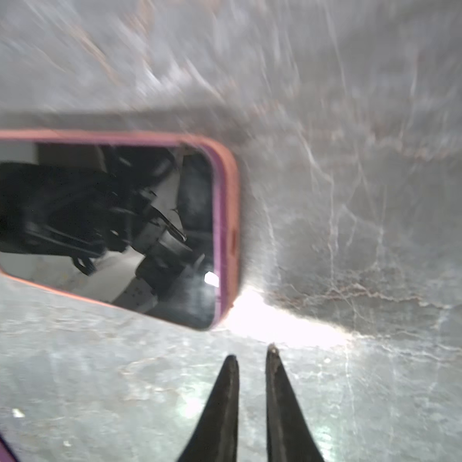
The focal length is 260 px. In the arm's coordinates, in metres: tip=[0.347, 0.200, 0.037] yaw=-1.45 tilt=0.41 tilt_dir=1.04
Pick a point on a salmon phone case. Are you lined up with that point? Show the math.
Salmon phone case: pixel (221, 159)
Where the gripper would land: (266, 328)
Gap right in the image ≈ -0.014 m
Gap up in the image ≈ 0.070 m
Image right, in the arm's axes = (cos(yaw), sin(yaw)) = (cos(-1.45), sin(-1.45)) = (0.121, -0.993)
Image up, in the arm's axes = (-sin(yaw), cos(yaw)) = (0.993, 0.121)
Move = gap right × image right + gap up × image up = -0.014 × (0.121, -0.993) + 0.070 × (0.993, 0.121) = (0.068, 0.022) m
Goal = tip + move = (0.347, 0.200) + (0.068, 0.022) = (0.415, 0.222) m
Length of the move = √(0.068² + 0.022²) = 0.071 m
Lined up (within 0.02 m)? 0.071 ≥ 0.02, so no
